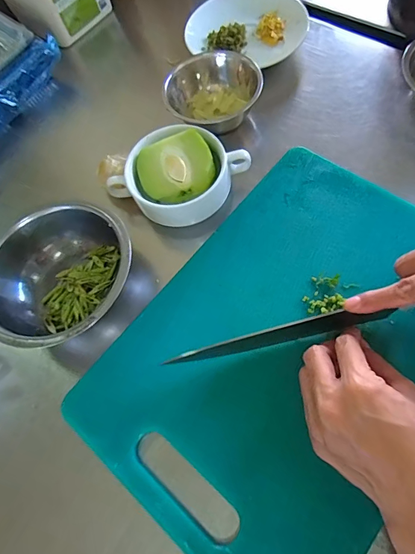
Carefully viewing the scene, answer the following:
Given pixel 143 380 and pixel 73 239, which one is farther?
pixel 73 239

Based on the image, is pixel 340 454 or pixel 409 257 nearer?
pixel 340 454

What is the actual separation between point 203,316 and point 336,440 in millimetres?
159

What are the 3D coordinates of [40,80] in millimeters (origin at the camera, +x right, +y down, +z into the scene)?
(-220, -261, 519)

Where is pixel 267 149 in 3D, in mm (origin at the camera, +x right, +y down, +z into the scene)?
(70, -149, 445)

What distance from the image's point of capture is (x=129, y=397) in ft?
1.154

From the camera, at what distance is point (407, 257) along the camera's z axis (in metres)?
0.294

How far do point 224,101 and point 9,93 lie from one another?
0.882ft

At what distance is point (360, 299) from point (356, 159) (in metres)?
0.192

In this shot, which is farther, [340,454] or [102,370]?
[102,370]

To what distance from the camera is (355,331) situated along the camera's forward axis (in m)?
0.325

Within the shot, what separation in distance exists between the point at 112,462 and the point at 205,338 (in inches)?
4.80

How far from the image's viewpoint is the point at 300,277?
1.184ft

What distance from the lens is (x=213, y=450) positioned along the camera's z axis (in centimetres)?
32.9

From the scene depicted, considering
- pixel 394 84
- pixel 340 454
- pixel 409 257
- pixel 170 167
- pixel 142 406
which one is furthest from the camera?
pixel 394 84

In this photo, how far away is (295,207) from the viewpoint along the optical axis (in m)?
0.389

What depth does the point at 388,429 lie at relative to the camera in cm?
24.4

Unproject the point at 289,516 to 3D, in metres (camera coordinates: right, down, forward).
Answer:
(0.061, 0.176, 0.300)

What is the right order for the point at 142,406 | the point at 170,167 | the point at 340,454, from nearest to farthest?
the point at 340,454, the point at 142,406, the point at 170,167

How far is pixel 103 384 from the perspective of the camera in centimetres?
35.6

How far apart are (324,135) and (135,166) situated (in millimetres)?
213

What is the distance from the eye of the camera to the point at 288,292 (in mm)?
359

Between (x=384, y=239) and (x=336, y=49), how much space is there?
279 millimetres
